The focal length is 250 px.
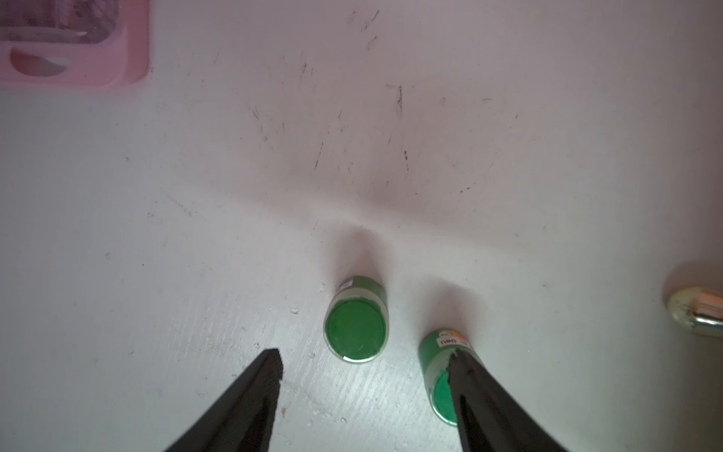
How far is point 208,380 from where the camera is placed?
16.7cm

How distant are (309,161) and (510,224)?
4.95 inches

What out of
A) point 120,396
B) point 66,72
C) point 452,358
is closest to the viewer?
point 452,358

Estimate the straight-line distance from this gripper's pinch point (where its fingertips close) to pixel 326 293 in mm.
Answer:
69

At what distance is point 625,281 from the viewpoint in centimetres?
15.0

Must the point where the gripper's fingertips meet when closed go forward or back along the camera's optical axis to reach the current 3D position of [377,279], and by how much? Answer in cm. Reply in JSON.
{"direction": "forward", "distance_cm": 6.2}

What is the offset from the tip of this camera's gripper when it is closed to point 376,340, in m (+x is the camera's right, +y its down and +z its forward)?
(0.007, 0.006, 0.033)

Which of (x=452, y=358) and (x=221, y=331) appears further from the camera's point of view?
(x=221, y=331)

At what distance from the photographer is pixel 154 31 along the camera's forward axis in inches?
5.97

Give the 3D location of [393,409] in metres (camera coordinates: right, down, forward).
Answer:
(0.020, 0.114, 0.164)

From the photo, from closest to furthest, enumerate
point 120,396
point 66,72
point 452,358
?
point 452,358 < point 66,72 < point 120,396

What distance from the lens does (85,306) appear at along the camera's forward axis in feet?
0.55

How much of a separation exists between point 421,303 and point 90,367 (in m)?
0.23

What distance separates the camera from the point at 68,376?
0.17 metres

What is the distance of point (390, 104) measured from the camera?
0.15 m

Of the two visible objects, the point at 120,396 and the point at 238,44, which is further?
the point at 120,396

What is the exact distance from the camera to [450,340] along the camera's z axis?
0.14 metres

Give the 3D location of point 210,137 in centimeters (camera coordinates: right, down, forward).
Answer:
(-9.4, -4.9, 15.5)

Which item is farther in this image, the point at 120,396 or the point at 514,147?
the point at 120,396

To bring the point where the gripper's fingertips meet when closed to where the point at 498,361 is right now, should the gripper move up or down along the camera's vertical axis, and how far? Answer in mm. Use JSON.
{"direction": "down", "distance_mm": 31}

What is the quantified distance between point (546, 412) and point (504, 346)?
49 mm

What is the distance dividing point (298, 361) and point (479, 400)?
0.407 feet

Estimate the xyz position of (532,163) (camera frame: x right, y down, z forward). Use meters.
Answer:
(0.099, -0.032, 0.148)

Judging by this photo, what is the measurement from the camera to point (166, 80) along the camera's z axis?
0.15 metres

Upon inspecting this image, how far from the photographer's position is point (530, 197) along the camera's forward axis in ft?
0.49

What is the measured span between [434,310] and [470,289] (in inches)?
0.97

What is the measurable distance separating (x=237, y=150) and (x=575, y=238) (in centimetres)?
20.9
